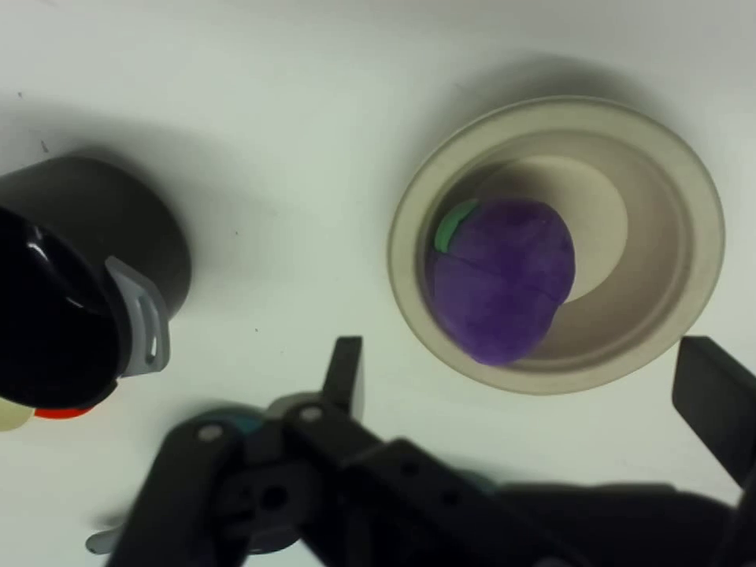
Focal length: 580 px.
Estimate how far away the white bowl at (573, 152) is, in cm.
27.4
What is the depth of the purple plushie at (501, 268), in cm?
26.9
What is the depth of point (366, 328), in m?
0.36
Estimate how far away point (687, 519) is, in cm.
8.9
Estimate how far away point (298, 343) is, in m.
0.37
